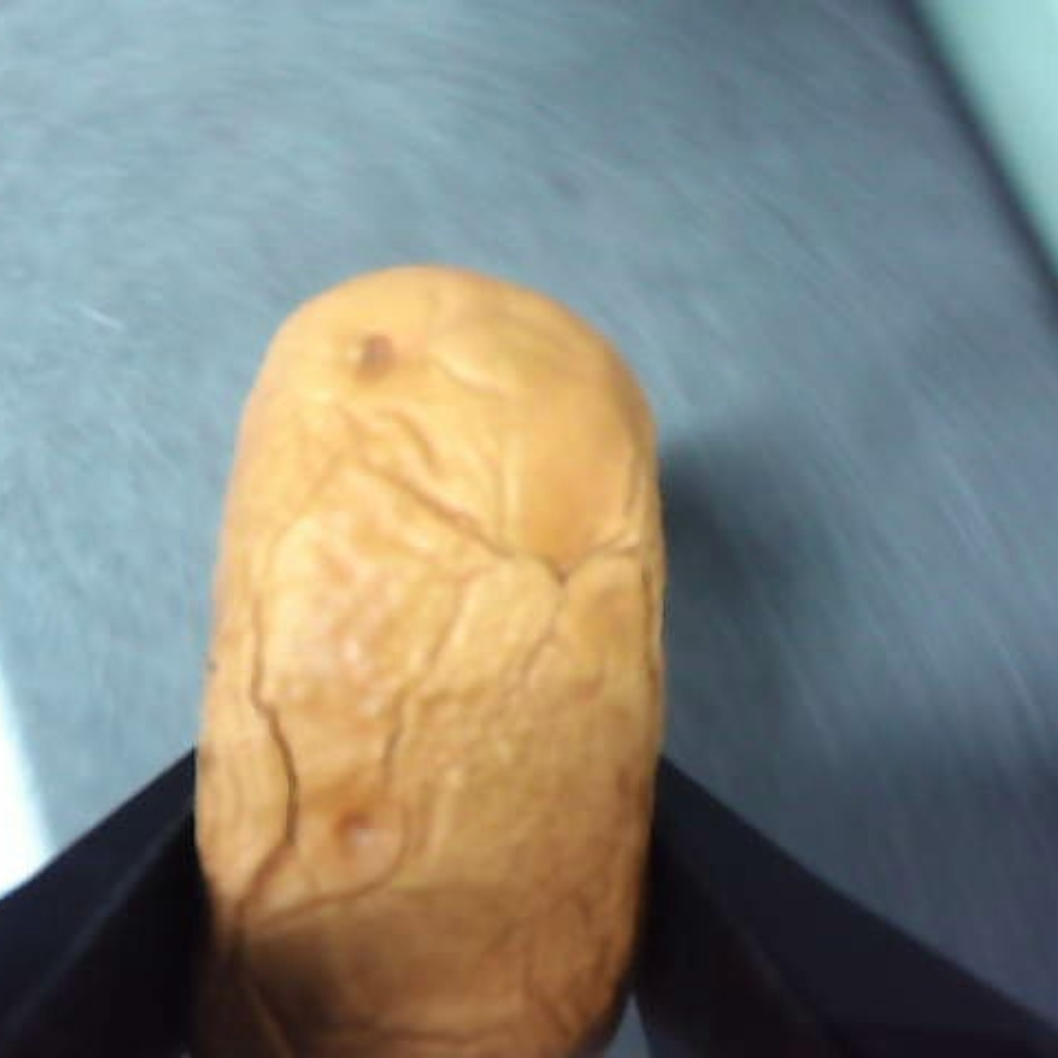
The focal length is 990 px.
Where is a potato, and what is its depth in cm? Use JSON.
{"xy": [433, 717], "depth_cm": 8.4}
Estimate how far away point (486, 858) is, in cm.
8.3
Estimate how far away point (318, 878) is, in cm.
8.3
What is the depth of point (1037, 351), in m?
0.188
